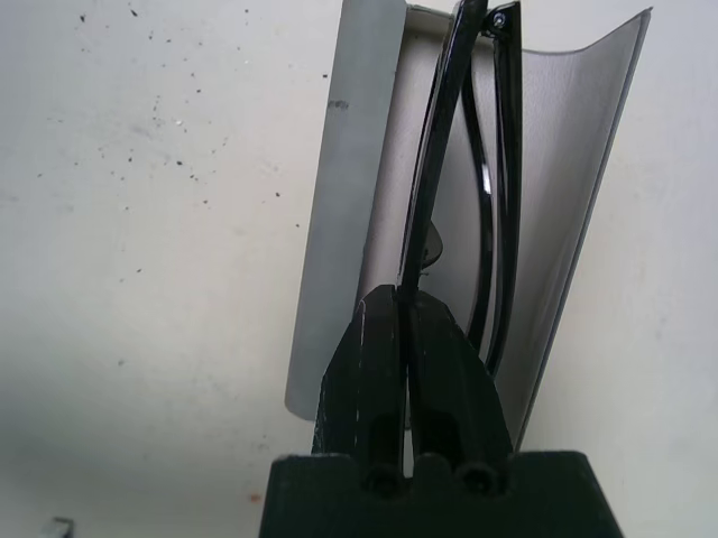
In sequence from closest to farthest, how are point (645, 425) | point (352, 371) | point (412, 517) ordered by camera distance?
point (412, 517) < point (352, 371) < point (645, 425)

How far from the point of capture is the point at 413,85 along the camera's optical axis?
0.531ft

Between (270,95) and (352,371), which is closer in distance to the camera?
(352,371)

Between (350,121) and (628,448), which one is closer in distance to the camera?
(350,121)

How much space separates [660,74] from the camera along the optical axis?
0.163m

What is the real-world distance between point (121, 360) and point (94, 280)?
0.037 m

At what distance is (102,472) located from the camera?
20.5cm

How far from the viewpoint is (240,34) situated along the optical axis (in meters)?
0.159

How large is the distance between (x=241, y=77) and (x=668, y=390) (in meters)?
0.223

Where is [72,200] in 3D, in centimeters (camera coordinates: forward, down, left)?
(17.4, -2.6, 11.4)

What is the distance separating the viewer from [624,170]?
0.562 feet

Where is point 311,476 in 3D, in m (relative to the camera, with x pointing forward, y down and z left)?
(0.061, 0.029, 0.006)

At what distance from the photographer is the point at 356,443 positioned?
7.1cm

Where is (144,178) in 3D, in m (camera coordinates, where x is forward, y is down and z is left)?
(0.172, -0.034, 0.084)

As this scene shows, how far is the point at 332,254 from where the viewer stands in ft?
0.498

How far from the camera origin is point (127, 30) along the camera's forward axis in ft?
0.522

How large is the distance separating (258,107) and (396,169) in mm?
57

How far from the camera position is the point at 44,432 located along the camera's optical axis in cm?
20.0

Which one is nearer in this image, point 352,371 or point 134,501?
point 352,371

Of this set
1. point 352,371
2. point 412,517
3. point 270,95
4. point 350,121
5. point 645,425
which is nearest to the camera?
point 412,517

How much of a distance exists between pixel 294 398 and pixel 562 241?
0.382ft

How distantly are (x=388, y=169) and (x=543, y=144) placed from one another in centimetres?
6.1

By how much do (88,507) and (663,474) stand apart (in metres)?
0.275
